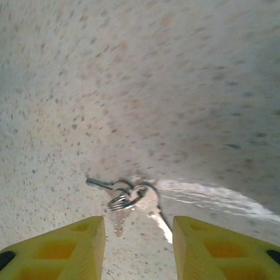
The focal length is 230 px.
The camera's distance to the surface at <31, 122> comes out to 17.2 centimetres.
The camera's distance to the surface at <99, 202> comes out to 15.6 centimetres.
The camera's distance to the surface at <144, 69> comes out to 11.3 centimetres.
The camera's distance to the surface at <130, 27> comes out to 11.0 centimetres.
